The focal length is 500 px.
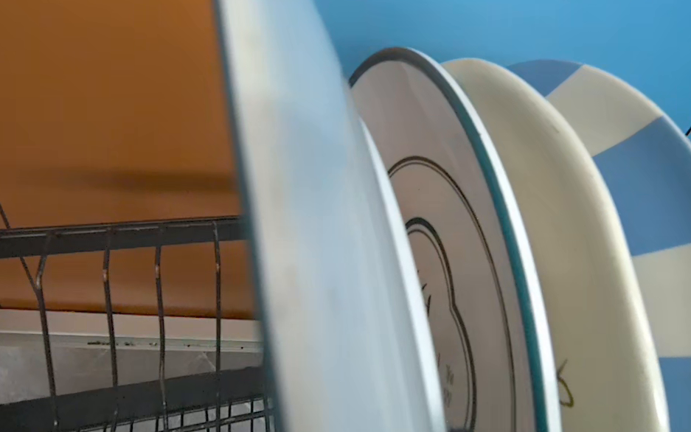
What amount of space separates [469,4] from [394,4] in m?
0.047

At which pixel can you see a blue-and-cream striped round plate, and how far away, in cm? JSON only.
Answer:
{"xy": [675, 203], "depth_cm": 12.8}

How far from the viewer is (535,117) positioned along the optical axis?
0.412 feet

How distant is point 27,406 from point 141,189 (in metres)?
0.153

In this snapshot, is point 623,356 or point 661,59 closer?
point 623,356

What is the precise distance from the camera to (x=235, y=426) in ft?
1.481

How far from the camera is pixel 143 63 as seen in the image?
0.335 m

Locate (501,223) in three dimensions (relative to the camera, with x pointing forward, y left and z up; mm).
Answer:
(102, -33, -1)

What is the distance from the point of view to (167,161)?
394 mm

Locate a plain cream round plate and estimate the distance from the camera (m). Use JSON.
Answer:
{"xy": [576, 281], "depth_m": 0.113}

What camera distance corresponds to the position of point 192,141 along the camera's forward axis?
379 millimetres

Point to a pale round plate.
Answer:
(316, 242)

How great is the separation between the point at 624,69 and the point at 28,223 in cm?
47.2

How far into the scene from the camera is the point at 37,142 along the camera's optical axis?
38.3cm

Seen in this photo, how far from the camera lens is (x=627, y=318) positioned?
0.101 meters

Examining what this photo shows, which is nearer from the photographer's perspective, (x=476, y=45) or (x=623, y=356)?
(x=623, y=356)

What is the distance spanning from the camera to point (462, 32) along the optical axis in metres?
0.308

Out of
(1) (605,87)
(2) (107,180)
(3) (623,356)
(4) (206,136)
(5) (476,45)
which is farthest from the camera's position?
(2) (107,180)

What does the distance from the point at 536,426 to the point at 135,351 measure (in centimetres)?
45.9

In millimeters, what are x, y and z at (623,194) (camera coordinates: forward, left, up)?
(145, -88, 6)
